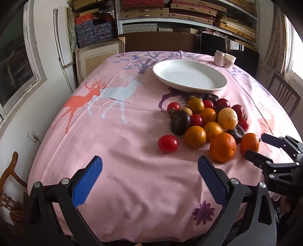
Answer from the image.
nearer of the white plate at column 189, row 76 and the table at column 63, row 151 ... the table
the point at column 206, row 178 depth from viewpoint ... 9 cm
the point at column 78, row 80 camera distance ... 124 cm
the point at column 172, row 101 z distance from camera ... 28 cm
